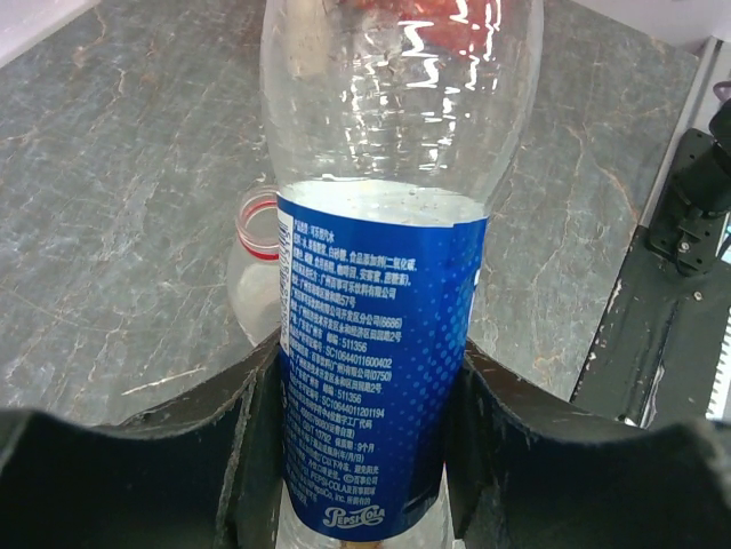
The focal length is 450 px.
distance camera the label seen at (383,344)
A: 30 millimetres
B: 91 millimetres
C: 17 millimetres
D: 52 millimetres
B
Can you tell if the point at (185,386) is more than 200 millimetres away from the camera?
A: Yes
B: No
A
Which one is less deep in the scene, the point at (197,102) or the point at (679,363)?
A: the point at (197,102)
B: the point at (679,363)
B
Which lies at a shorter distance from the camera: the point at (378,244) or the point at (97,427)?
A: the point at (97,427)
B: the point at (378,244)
A
